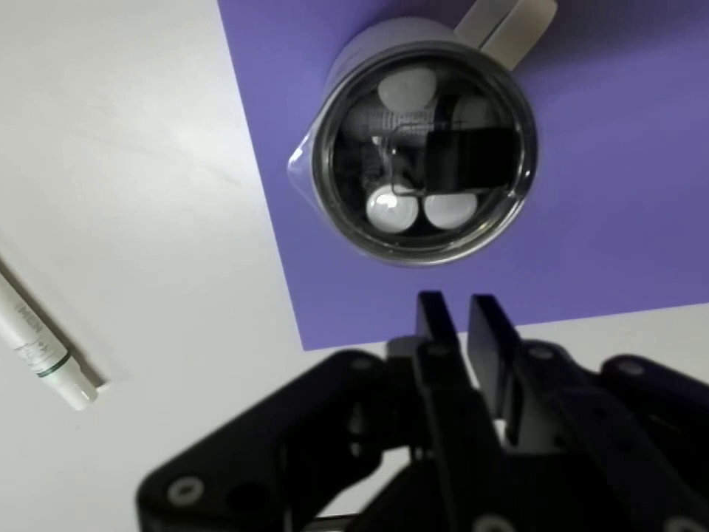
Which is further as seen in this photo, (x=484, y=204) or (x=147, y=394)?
(x=147, y=394)

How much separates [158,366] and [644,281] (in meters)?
0.33

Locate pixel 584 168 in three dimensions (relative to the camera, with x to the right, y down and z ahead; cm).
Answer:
(12.9, -5.5, 30.3)

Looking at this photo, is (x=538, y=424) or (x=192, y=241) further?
(x=192, y=241)

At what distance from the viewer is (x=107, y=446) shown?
41.2 centimetres

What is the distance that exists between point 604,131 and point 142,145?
0.828ft

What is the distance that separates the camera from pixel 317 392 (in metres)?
0.11

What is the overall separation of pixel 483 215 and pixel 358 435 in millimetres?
123

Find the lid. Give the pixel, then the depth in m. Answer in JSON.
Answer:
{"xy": [366, 151], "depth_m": 0.211}

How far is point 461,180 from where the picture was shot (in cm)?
20.8

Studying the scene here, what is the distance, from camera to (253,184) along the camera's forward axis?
31.0 cm

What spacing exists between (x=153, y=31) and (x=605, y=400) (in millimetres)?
265

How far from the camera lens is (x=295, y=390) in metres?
0.11

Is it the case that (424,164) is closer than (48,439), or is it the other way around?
(424,164)

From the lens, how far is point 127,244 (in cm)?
32.9

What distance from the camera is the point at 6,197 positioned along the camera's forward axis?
314 mm

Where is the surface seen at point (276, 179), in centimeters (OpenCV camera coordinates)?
(-4.4, -4.8, 30.6)

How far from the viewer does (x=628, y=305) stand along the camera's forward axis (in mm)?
348
